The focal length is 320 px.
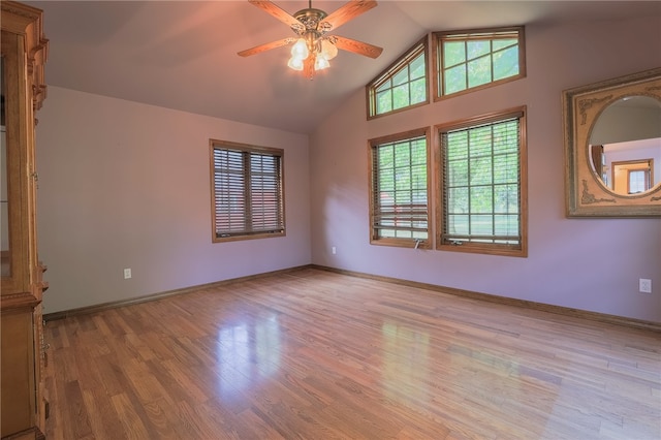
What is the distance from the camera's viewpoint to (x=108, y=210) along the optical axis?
12.4 feet

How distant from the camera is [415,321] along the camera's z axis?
3150mm

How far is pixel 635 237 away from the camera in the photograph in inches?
113

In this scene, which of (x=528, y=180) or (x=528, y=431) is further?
(x=528, y=180)

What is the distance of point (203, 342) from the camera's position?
9.06 ft

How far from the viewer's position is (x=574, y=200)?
3.14 m

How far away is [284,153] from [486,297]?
12.5 ft

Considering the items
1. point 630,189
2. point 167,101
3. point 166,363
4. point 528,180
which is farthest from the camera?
point 167,101

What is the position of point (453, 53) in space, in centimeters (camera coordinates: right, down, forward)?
(157, -212, 405)

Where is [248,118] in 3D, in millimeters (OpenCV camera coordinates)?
(-1262, -1564, 4898)

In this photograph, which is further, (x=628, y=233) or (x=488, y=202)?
(x=488, y=202)

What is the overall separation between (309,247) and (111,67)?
387 centimetres

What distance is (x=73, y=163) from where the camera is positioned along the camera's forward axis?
3.54m

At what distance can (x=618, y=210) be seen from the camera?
2.90 m

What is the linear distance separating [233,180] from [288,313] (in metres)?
2.45

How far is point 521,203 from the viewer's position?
3555mm

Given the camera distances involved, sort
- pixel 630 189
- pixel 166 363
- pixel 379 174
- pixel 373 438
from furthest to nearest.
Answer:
pixel 379 174 > pixel 630 189 > pixel 166 363 > pixel 373 438

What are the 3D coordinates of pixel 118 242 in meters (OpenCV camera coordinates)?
(-2.56, 0.27, 3.85)

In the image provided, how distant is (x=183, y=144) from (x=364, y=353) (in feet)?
11.8

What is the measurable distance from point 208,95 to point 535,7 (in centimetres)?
372

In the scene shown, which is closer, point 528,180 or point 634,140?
point 634,140

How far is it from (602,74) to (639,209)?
128cm

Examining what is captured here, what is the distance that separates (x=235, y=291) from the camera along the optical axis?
443 cm
